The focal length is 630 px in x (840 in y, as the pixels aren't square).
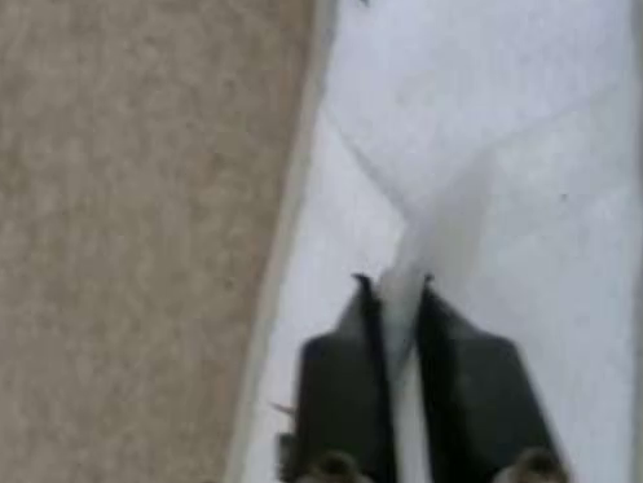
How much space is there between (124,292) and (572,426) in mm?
138

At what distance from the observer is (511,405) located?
3.98 inches

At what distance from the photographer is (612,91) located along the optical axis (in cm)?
15.7

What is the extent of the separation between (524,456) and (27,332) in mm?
182

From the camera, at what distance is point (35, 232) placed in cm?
21.8

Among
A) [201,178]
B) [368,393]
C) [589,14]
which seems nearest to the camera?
[368,393]

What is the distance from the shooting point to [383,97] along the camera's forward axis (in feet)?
0.588

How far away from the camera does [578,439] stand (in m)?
0.149

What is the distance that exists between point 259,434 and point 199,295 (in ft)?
0.122

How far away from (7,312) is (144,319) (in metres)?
0.056

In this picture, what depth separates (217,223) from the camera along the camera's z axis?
0.638ft

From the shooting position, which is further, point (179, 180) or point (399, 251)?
point (179, 180)

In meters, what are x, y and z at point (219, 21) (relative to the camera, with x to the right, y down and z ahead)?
(-0.031, -0.050, 0.200)

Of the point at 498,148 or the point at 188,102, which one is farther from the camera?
the point at 188,102

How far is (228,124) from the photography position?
196 millimetres

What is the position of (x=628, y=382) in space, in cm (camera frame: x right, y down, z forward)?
(7.4, 2.6, 14.8)

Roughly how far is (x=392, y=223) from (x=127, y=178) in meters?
0.090

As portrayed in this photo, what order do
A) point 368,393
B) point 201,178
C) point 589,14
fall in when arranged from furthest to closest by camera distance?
point 201,178, point 589,14, point 368,393

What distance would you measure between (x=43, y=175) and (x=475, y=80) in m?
0.145

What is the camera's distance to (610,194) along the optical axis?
0.154 m

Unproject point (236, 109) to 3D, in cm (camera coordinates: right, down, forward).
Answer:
(-2.6, -2.9, 19.5)

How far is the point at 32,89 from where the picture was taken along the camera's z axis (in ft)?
0.734
